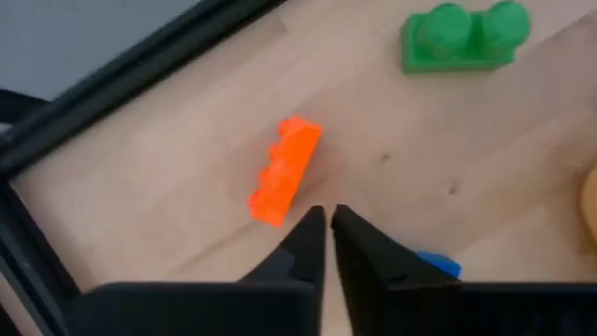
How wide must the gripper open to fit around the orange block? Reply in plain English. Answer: The physical width of the orange block comes out to 2.3 centimeters.
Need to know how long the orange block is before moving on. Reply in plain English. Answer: The estimated length of the orange block is 6.6 centimeters.
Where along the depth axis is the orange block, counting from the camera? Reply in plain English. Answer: From where the picture was taken, the orange block is about 18.0 centimeters away.
